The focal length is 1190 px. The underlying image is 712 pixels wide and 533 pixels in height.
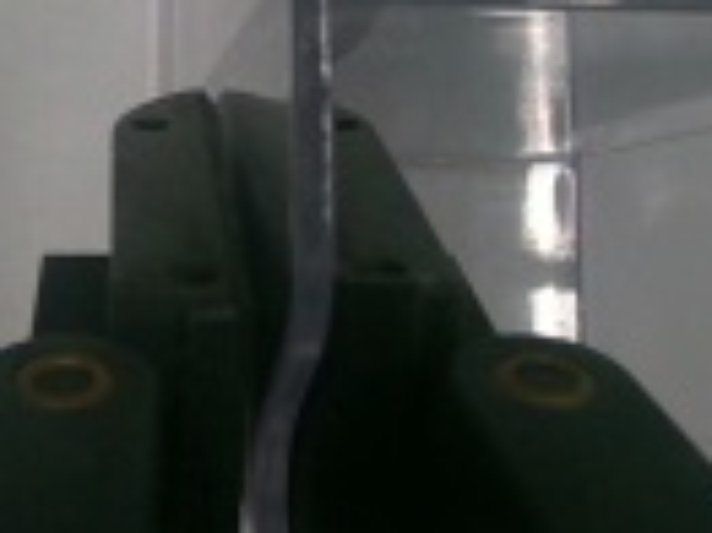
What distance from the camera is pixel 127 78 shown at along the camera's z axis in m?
0.165

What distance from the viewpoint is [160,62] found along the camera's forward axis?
16.6cm

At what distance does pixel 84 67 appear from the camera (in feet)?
0.534

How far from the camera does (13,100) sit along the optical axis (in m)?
0.160

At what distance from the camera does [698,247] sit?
0.617 feet

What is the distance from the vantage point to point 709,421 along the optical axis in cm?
18.9

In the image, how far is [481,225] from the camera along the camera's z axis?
175 millimetres

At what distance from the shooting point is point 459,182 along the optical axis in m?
0.174
